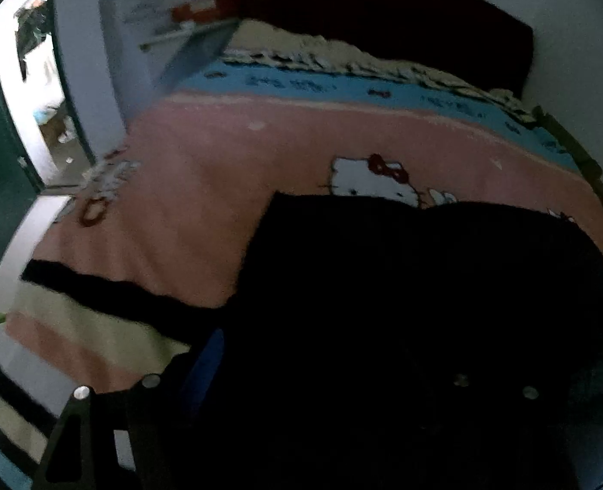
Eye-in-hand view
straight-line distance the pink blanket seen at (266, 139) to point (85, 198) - 32.5 centimetres
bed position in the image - (206, 174)
